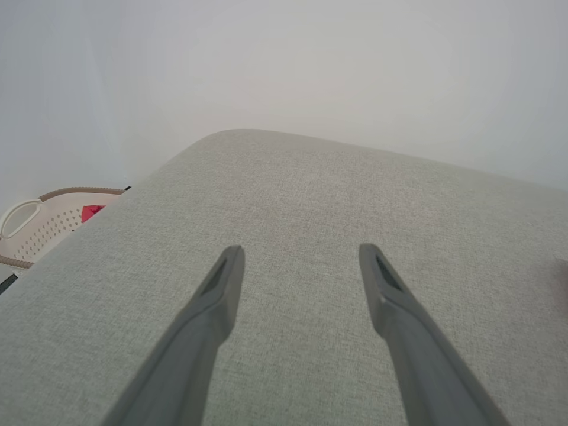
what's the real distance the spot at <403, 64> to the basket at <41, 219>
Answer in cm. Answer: 85.2 cm
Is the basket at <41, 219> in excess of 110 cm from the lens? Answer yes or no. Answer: No
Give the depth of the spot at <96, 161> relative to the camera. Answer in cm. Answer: 80.5 cm
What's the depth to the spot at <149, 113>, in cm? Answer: 76.1 cm
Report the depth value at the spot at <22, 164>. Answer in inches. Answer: 24.3 in
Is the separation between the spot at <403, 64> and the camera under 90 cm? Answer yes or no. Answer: Yes
